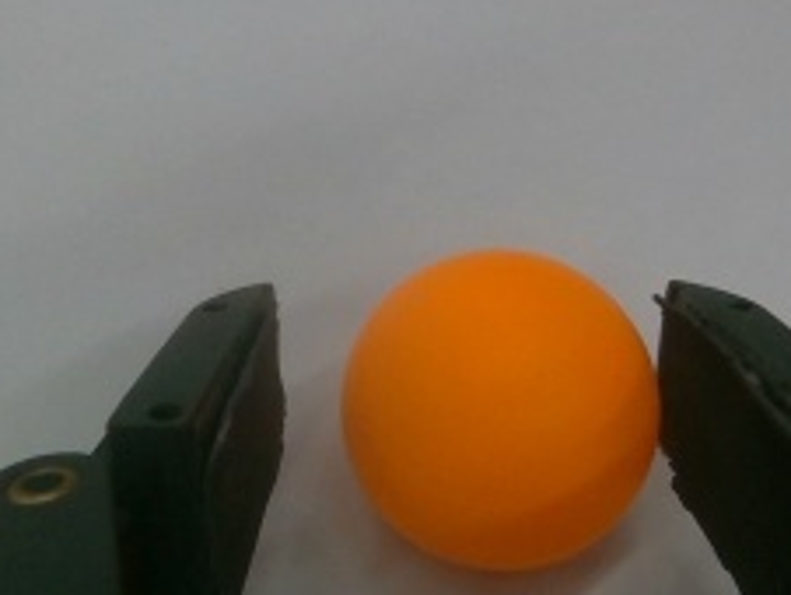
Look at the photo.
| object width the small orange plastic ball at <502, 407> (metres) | 0.036 |
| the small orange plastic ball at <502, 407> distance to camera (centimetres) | 8.3 |
